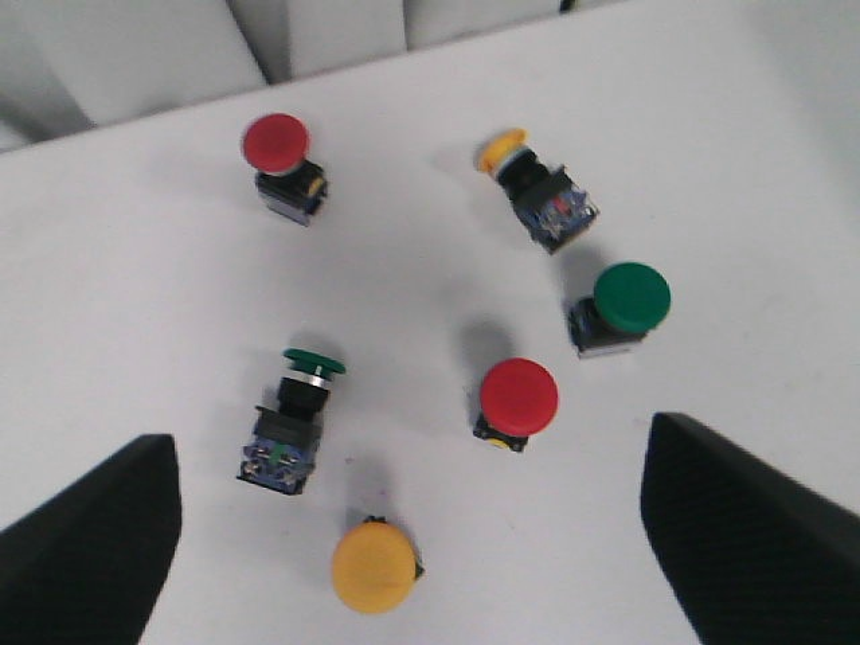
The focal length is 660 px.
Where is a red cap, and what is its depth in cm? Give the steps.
Position in the image: (518, 390)
Opposite edges: (491, 370), (546, 425)
Span in the image = √((546 - 491)² + (425 - 370)²) = 78 px
Physical span ≈ 3.8 cm
Distance from the camera = focal length × physical span / span in the image = 660 × 3.8 / 78 = 32.2 cm
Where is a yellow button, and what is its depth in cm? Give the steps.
Position in the image: (374, 556)
Opposite edges: (332, 567), (415, 567)
Span in the image = 415 - 332 = 83 px
Physical span ≈ 3.8 cm
Distance from the camera = focal length × physical span / span in the image = 660 × 3.8 / 83 = 30.2 cm
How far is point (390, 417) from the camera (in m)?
0.40
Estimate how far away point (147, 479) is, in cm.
9.0
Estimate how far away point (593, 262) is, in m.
0.42
